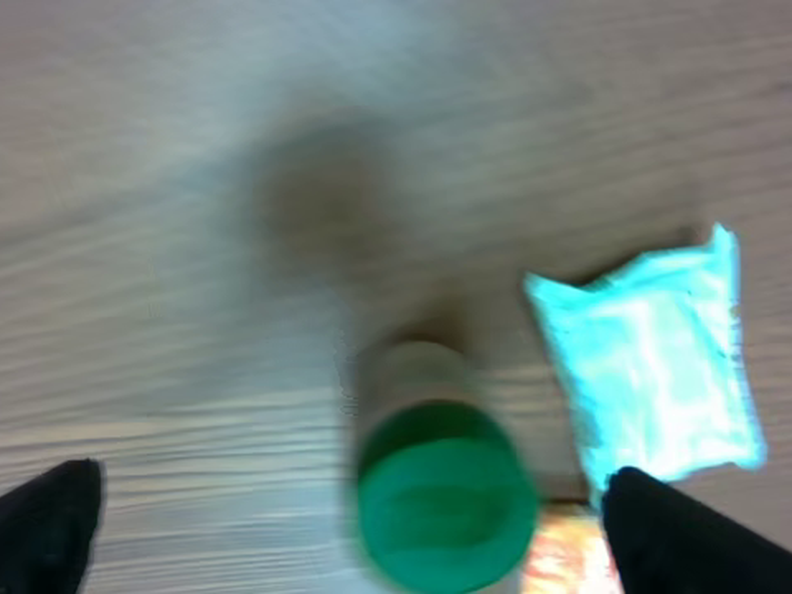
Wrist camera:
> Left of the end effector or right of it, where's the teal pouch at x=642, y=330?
Right, judging by the image.
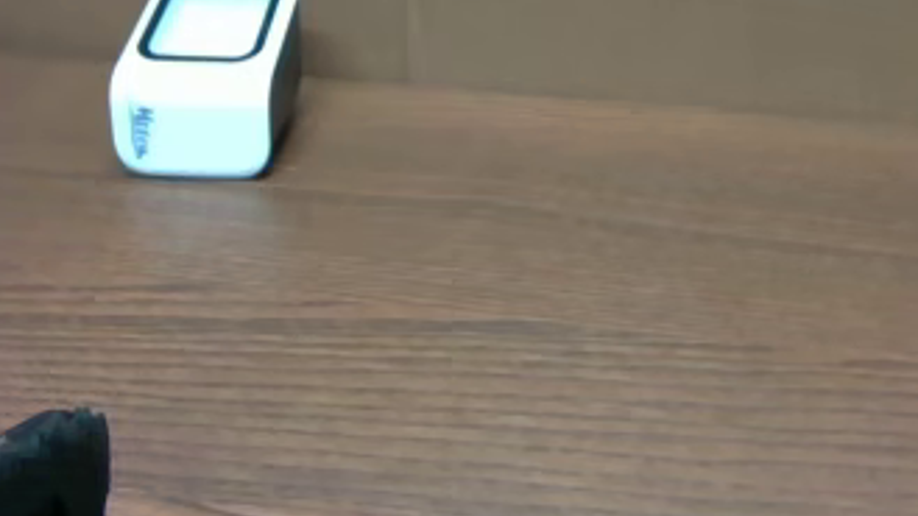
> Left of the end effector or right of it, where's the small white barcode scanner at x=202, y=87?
Left, judging by the image.
